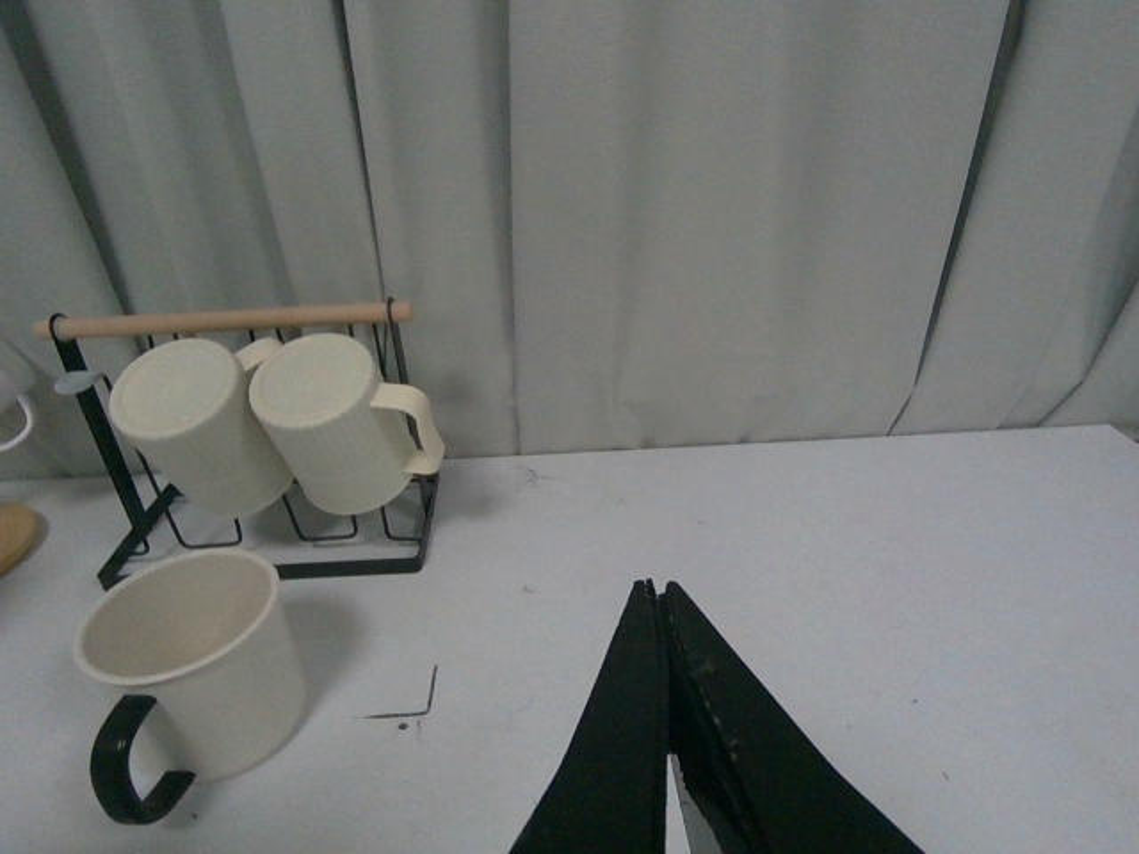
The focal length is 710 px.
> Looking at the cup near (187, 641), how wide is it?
I'd put it at 0.084 m.
